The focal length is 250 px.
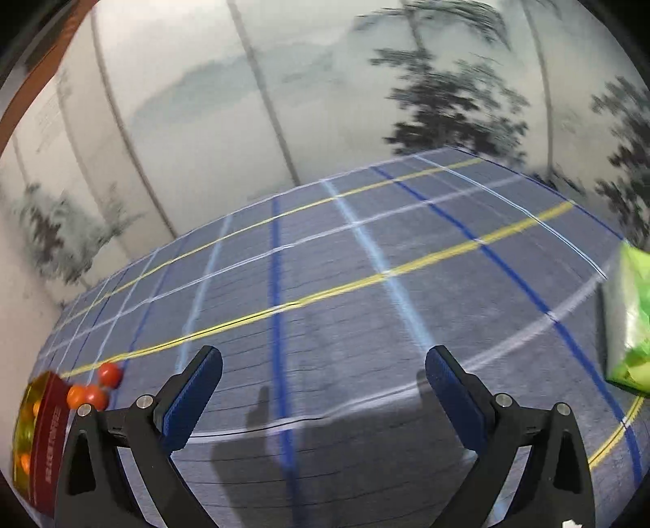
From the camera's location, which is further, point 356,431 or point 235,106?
point 235,106

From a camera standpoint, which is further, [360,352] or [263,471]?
[360,352]

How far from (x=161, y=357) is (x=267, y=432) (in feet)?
0.525

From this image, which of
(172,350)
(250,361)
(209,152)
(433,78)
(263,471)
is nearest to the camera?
(263,471)

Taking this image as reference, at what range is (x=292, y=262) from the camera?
0.911 feet

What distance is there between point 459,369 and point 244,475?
138 millimetres

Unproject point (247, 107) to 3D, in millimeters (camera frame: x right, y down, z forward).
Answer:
(-236, -521, 621)

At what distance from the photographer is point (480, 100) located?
0.524 m

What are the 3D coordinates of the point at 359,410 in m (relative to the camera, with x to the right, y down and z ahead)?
(0.021, 0.080, 0.133)

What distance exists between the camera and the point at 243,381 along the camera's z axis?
0.566 feet

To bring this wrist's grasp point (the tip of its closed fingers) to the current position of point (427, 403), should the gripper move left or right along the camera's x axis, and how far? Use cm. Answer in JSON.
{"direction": "right", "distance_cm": 5.9}

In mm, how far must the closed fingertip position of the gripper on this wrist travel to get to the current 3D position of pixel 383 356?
52

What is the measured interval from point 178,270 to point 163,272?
4.6 cm

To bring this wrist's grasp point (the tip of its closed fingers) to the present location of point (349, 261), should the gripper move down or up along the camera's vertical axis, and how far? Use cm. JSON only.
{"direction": "up", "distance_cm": 5.0}

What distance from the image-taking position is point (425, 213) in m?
0.283

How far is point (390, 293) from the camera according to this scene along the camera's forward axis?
201 millimetres

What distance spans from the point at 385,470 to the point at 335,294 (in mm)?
150

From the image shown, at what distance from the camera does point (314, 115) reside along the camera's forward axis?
65.2 centimetres

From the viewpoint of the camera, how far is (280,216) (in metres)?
0.399

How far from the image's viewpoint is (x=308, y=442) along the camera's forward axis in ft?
0.407

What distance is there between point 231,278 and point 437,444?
272 millimetres

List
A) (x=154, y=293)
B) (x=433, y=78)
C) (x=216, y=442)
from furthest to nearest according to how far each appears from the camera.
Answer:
1. (x=433, y=78)
2. (x=154, y=293)
3. (x=216, y=442)

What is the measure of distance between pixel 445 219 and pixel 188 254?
1.345 ft

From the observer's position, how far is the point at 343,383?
0.151 metres

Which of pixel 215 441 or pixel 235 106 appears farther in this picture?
pixel 235 106

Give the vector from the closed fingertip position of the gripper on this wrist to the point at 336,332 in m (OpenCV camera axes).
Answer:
(0.009, 0.007, 0.057)

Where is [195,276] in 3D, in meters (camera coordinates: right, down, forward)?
(-0.185, 0.002, 0.329)
